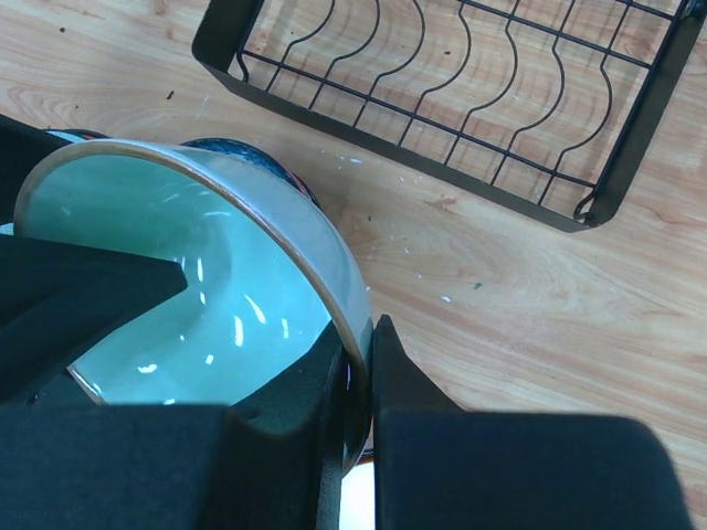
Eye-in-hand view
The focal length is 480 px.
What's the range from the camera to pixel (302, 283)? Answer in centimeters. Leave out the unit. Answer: 16.4
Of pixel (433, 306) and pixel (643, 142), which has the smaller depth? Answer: pixel (643, 142)
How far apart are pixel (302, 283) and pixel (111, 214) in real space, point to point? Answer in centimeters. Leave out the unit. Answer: 6.3
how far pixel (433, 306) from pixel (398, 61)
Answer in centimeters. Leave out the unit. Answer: 18.9
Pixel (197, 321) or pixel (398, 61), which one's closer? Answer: pixel (197, 321)
